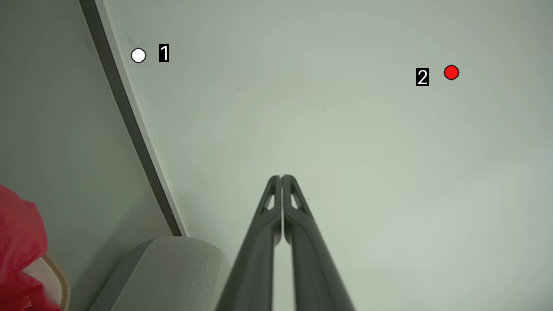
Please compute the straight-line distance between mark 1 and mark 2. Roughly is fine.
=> 848 mm
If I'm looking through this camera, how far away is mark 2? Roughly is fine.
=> 546 mm
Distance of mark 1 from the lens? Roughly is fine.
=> 558 mm
